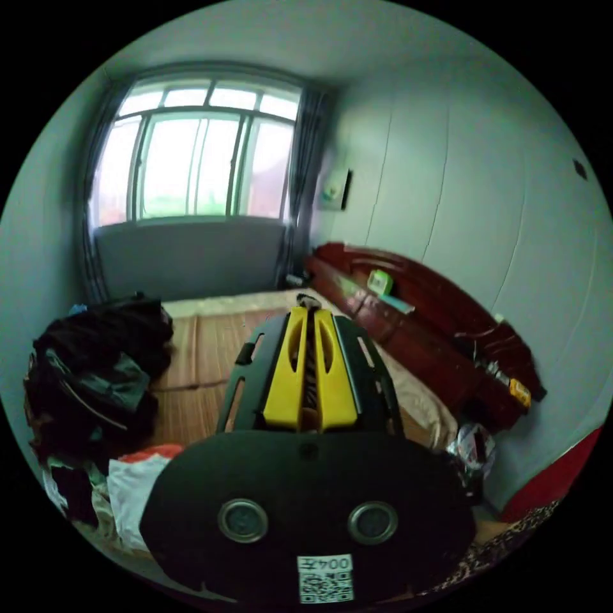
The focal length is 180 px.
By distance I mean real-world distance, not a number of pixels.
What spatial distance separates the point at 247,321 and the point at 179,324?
622 mm

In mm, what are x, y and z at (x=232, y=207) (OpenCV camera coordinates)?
(-1117, -1512, 2211)

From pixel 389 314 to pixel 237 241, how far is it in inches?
86.04

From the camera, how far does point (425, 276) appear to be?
1.302 m

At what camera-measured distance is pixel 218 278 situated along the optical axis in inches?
95.48

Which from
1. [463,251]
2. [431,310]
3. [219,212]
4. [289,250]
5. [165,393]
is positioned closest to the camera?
[165,393]

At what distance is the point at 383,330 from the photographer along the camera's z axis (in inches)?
59.19

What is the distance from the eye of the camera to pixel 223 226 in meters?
2.136

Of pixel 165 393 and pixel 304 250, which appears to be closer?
pixel 165 393

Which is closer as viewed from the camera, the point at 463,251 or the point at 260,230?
the point at 463,251

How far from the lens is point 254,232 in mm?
2402

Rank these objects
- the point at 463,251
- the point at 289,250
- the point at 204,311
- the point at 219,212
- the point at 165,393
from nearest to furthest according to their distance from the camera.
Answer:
the point at 165,393
the point at 463,251
the point at 204,311
the point at 219,212
the point at 289,250

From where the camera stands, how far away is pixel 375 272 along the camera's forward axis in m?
1.679

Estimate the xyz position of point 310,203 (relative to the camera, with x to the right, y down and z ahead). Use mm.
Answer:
(11, -1736, 2568)

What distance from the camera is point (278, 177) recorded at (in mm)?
2277

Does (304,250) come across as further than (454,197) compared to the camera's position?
Yes

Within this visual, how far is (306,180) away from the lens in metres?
2.335

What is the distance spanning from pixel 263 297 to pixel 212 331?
2.655ft

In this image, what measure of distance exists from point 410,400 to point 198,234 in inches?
113.21

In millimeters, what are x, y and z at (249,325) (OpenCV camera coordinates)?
(-546, 116, 1587)

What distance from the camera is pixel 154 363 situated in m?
0.846

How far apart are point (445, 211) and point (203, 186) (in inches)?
110.89

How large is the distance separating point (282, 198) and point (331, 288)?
1.669 m
